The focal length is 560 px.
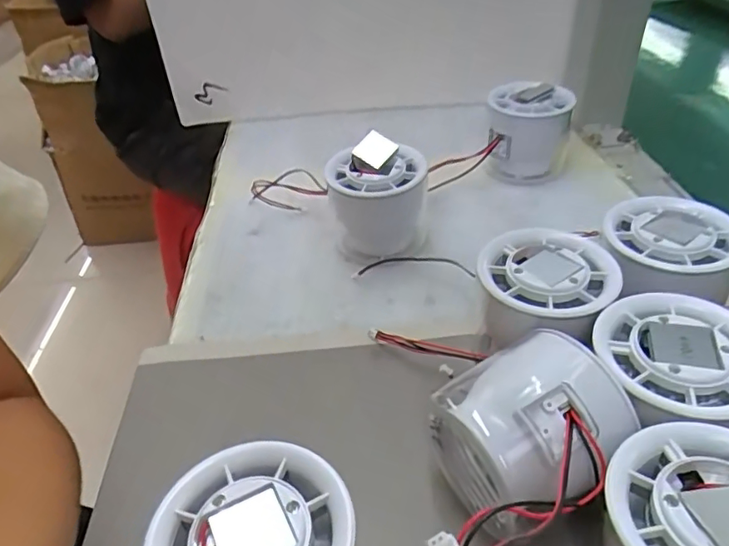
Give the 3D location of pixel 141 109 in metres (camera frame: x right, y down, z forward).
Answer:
(-0.355, -0.259, 0.886)

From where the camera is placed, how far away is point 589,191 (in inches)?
15.24

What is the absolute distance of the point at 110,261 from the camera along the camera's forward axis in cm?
174.2

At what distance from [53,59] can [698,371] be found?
74.48 inches

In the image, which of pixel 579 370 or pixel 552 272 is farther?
pixel 552 272

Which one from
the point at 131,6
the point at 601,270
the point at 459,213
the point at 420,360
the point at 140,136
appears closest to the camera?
the point at 601,270

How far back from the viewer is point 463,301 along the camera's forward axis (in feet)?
0.966

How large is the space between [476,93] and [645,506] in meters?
0.371

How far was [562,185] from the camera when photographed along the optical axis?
1.257ft

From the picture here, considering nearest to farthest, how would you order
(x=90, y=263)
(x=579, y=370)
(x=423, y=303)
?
(x=579, y=370) < (x=423, y=303) < (x=90, y=263)

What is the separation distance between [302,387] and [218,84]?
0.314 metres

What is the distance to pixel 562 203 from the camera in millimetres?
381

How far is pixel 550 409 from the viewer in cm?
17.7

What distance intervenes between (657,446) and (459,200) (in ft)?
0.764

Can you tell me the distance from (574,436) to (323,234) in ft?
0.727

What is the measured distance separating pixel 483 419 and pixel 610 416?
40mm

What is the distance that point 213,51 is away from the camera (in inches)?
17.25

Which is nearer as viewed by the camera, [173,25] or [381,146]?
[381,146]

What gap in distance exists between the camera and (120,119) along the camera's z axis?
0.937 meters

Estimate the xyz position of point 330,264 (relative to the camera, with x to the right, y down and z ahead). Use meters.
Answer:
(-0.021, -0.005, 0.342)

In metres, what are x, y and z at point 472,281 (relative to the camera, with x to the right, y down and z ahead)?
(0.057, 0.005, 0.294)

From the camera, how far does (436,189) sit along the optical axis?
382 mm

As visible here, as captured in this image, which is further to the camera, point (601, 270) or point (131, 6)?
point (131, 6)
